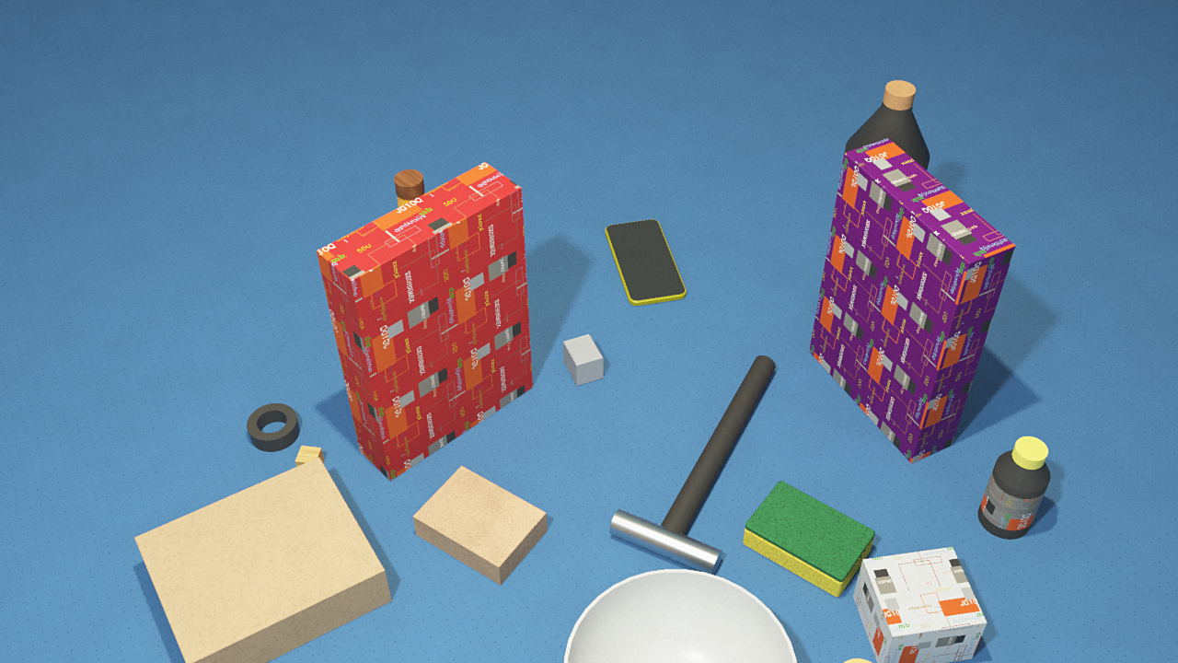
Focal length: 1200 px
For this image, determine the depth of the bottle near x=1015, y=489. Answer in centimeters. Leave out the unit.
115
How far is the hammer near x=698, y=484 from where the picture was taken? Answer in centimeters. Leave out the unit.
122
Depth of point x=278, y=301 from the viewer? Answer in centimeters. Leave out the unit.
145
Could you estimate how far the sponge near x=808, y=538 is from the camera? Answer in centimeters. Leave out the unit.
116
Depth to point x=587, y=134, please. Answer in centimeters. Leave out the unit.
169
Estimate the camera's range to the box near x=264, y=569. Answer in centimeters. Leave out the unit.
111
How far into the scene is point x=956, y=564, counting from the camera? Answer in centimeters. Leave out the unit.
110
